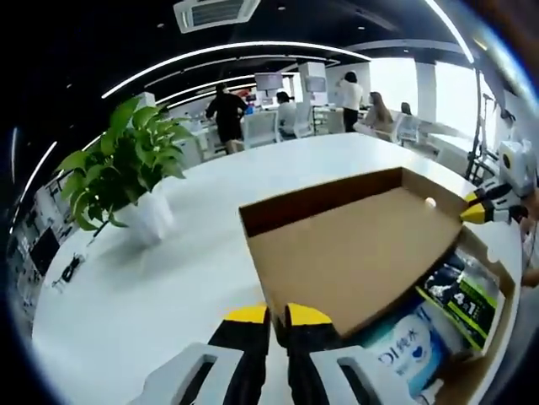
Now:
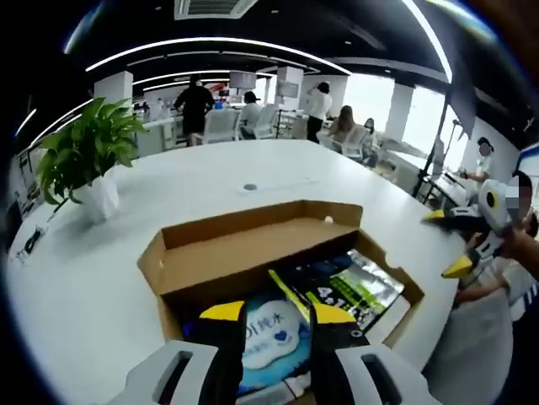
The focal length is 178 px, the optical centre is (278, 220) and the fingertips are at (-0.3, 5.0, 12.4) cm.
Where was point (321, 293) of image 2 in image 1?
[458, 300]
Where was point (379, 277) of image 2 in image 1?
[484, 273]
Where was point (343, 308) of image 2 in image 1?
[476, 311]
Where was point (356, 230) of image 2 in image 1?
[462, 227]
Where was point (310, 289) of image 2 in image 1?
[449, 298]
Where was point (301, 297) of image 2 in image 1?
[447, 308]
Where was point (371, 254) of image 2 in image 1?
[475, 251]
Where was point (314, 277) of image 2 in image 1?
[447, 284]
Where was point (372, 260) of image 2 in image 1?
[474, 257]
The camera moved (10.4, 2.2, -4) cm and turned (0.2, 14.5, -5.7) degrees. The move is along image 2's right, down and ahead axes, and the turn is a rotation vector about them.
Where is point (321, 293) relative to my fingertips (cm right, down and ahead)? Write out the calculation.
In image 1: (458, 300)
Lens distortion: too large to triangulate
Depth by eye ≈ 18.3 cm
Right of the camera ≈ 4.7 cm
Down from the camera ≈ 8.0 cm
From the fingertips = (right, down, depth) − fingertips = (4.7, 8.0, 18.3) − (-0.3, 5.0, 12.4) = (5.0, 3.0, 5.9) cm
Is that point where the fingertips would close? no
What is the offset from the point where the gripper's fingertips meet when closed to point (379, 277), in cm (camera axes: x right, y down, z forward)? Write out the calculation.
In image 1: (484, 273)
Lens distortion: too large to triangulate
Depth by eye ≈ 21.8 cm
Right of the camera ≈ 14.4 cm
Down from the camera ≈ 8.1 cm
From the fingertips = (right, down, depth) − fingertips = (14.4, 8.1, 21.8) − (-0.3, 5.0, 12.4) = (14.7, 3.1, 9.4) cm
Is that point where the fingertips would close? no
